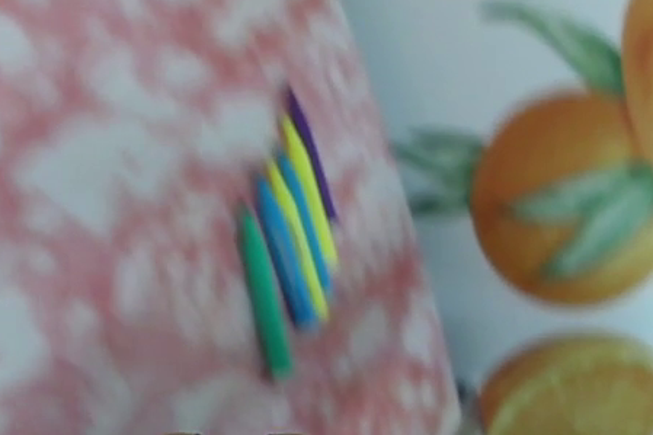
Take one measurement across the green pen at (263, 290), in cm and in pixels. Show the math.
Actual size ≈ 12.1 cm
Opposite edges: (243, 205), (283, 376)
Apparent size = √((283 - 243)² + (376 - 205)²) = 176 px
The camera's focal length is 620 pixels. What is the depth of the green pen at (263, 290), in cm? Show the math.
Distance from the camera = focal length × actual size / apparent size = 620 × 12.1 / 176 = 42.6 cm
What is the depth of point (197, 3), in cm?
43.6
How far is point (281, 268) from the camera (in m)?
0.431
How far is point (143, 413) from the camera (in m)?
0.307
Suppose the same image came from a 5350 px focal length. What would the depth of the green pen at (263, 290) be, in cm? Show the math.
Distance from the camera = focal length × actual size / apparent size = 5350 × 12.1 / 176 = 367.8 cm
